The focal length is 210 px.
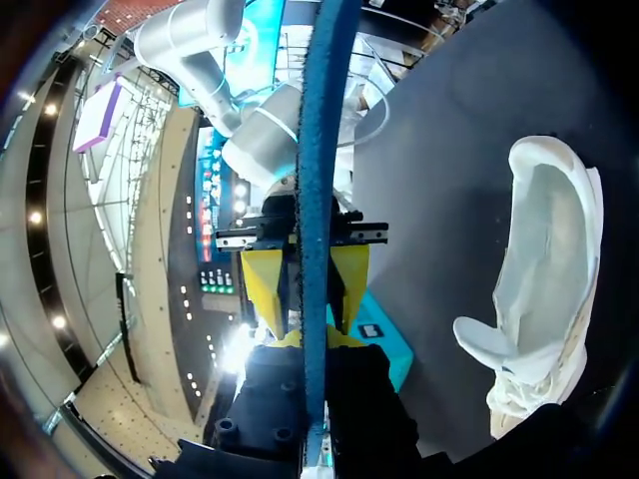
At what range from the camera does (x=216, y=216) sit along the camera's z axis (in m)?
6.01

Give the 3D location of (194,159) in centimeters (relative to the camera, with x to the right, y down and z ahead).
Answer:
(-384.6, -265.7, 538.3)

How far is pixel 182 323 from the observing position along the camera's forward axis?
188.91 inches

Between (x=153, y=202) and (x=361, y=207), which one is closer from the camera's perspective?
(x=361, y=207)

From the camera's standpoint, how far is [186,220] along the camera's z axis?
549.6 centimetres

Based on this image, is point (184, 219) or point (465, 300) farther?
point (184, 219)

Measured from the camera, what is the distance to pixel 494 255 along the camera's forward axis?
20.5cm

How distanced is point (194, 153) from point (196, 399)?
25.164 ft

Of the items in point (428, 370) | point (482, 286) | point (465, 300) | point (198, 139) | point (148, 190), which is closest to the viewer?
point (482, 286)

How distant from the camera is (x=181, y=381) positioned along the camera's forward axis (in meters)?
4.10

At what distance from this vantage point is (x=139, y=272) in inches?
146.98

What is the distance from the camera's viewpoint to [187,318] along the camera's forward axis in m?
5.07

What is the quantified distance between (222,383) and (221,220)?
17.174 ft

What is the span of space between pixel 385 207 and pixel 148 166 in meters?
5.99

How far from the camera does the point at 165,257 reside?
461.4 cm

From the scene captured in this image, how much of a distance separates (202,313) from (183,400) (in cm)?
293.9

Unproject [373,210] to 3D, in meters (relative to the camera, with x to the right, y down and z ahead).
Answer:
(0.183, -0.112, 0.668)
